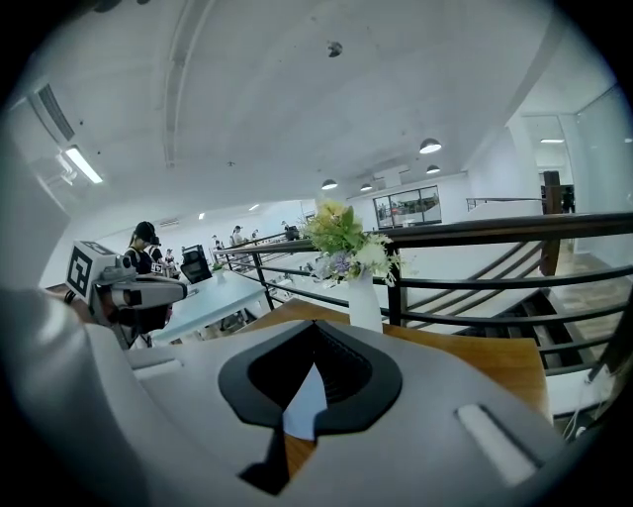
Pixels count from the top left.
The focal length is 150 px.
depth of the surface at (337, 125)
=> 305.9 cm.
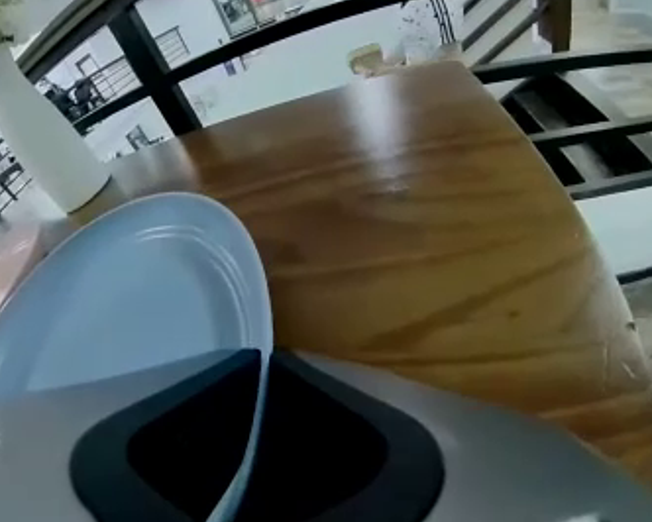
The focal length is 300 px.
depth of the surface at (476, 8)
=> 130.1 cm.
